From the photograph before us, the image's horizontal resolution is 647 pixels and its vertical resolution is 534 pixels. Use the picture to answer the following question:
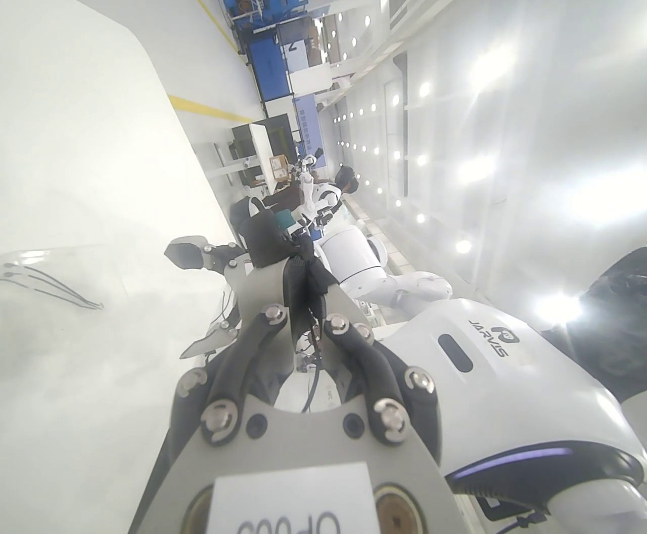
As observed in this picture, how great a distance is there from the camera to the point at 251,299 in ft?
0.365

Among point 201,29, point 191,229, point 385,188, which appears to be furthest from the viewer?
point 385,188

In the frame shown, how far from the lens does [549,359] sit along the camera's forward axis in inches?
12.92

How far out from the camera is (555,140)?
3.018 m

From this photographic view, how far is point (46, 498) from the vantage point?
0.690 ft

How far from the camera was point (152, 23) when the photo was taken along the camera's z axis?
1.928 meters

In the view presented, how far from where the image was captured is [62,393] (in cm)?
24.1

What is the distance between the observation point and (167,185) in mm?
515

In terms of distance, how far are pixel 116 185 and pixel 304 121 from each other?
21.258 feet

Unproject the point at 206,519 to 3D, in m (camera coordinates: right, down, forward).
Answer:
(-0.021, 0.051, 0.045)

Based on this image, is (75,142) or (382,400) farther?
(75,142)

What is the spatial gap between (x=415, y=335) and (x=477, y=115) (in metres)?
5.128

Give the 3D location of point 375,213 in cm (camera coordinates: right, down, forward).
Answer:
(195.7, -157.2, 686.5)

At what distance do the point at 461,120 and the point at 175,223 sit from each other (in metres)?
5.440

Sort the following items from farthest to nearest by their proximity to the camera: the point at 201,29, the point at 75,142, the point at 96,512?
the point at 201,29 → the point at 75,142 → the point at 96,512

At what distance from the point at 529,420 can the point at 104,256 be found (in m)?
0.613

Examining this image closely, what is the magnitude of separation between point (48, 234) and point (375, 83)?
754.7 centimetres

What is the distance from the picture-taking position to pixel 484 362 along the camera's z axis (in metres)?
0.331

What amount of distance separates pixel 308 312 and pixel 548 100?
15.782ft

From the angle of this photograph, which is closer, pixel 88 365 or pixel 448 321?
pixel 88 365

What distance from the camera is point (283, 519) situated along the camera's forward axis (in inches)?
1.71

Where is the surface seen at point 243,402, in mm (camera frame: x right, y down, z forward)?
(-20, 40, 66)
